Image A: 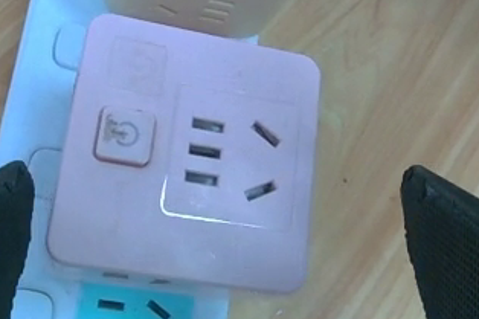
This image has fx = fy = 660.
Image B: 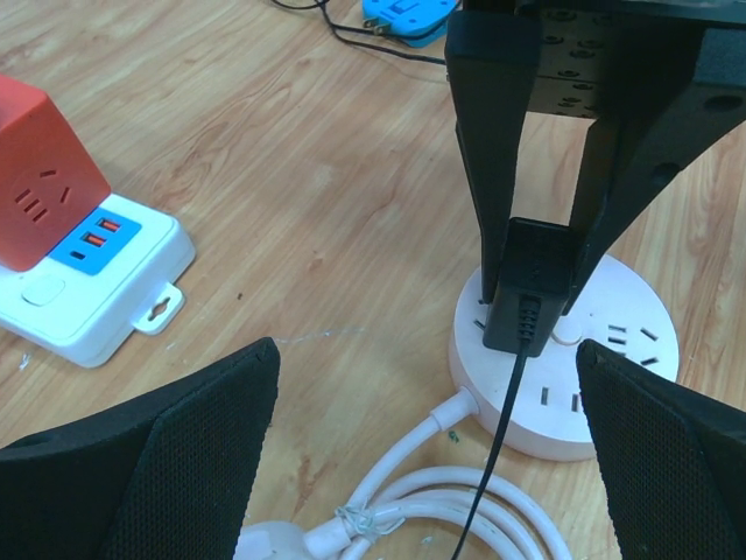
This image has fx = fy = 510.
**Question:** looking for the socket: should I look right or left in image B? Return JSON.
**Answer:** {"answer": "left"}

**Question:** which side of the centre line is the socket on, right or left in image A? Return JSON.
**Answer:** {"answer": "left"}

